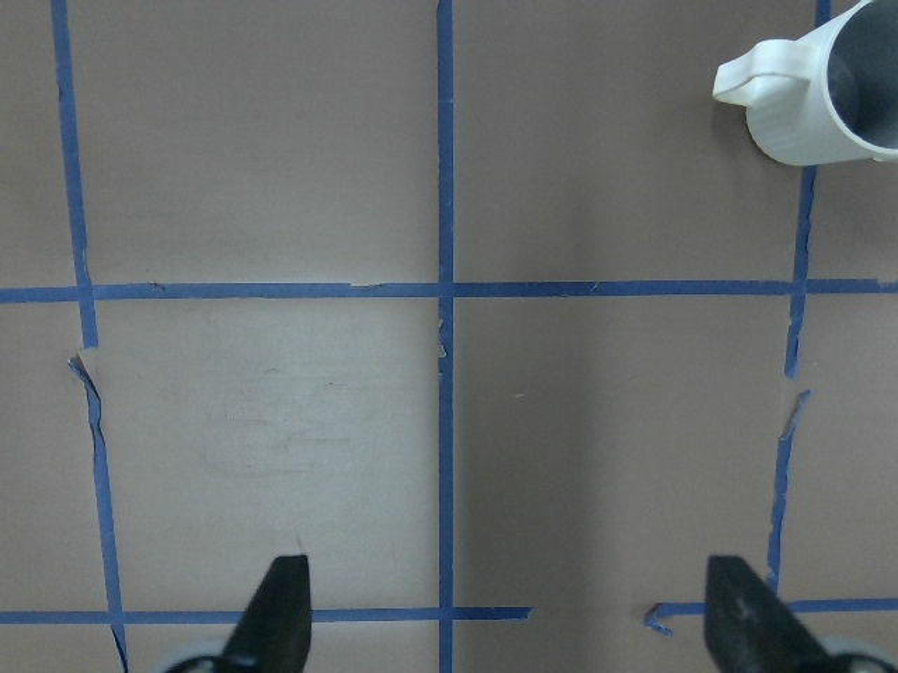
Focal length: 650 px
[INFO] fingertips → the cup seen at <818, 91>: 30.3 centimetres
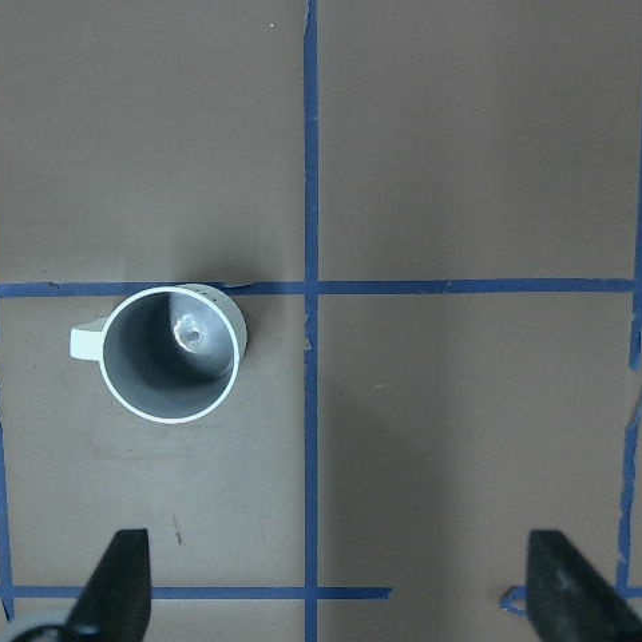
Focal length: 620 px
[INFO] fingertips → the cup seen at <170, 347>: 32.1 centimetres
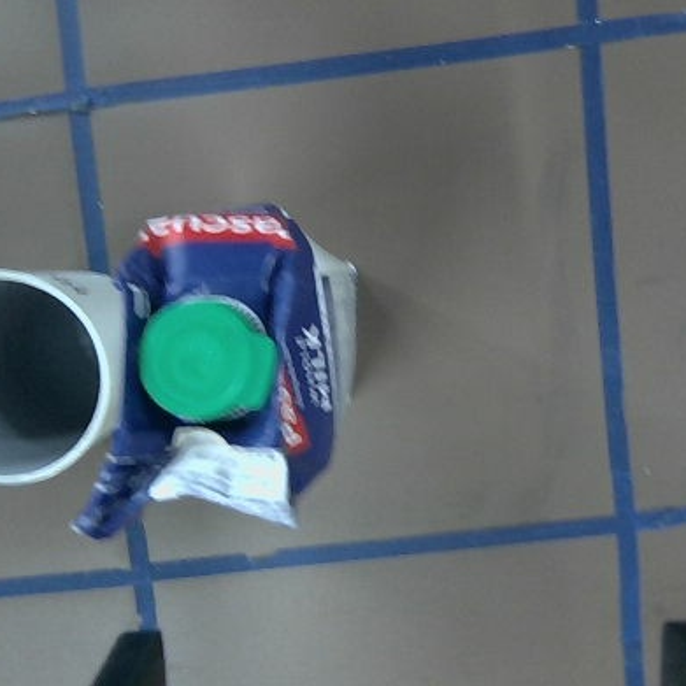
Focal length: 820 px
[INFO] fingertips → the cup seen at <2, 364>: 28.8 centimetres
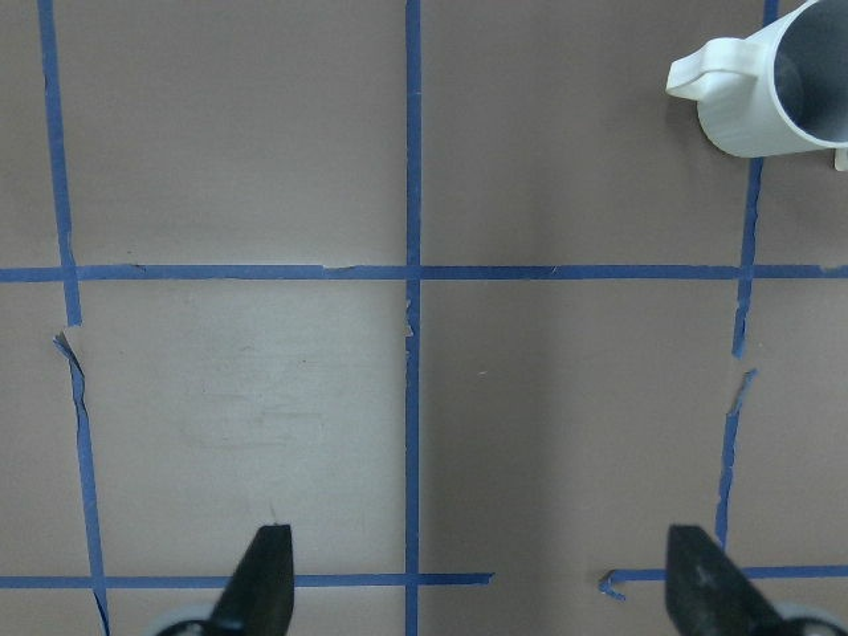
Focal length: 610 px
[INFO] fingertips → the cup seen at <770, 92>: 29.9 centimetres
